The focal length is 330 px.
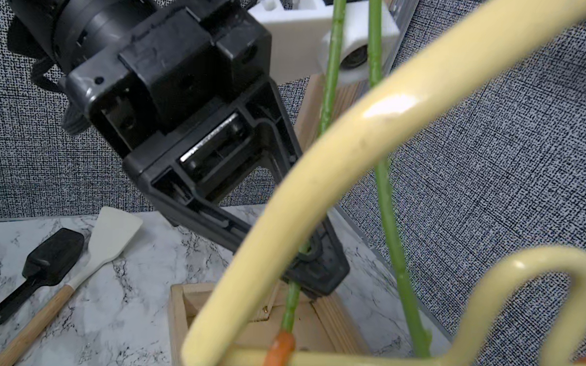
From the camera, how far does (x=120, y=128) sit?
0.357 feet

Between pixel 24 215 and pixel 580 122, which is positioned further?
pixel 24 215

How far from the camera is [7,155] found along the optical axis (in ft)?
1.600

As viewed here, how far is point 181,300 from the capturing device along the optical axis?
40.6 cm

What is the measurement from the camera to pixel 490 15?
0.147 feet

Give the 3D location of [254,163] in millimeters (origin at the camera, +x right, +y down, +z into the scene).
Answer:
(-18, -8, 142)

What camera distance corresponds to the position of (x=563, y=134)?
49.1 cm

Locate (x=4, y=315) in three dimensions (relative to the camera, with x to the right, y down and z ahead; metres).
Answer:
(-0.353, 0.151, 0.359)

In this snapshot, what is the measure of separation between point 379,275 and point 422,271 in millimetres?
84

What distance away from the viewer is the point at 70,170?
1.796ft

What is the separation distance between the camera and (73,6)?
12.9 cm

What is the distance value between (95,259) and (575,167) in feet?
2.196

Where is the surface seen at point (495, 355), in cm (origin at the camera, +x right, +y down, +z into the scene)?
(30.4, 24.6, 54.6)

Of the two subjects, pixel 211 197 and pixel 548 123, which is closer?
pixel 211 197

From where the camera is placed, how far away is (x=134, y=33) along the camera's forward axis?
0.343 feet

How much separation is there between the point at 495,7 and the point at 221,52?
0.085 meters

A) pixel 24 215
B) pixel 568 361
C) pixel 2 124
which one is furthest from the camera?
pixel 24 215

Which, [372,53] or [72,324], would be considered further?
[72,324]

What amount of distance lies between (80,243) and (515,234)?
65.1 cm

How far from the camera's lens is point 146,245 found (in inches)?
20.78

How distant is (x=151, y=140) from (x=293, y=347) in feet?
0.274

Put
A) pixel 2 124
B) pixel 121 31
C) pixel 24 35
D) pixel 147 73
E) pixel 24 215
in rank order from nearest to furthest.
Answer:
pixel 147 73
pixel 121 31
pixel 24 35
pixel 2 124
pixel 24 215

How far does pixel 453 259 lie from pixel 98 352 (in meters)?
0.571
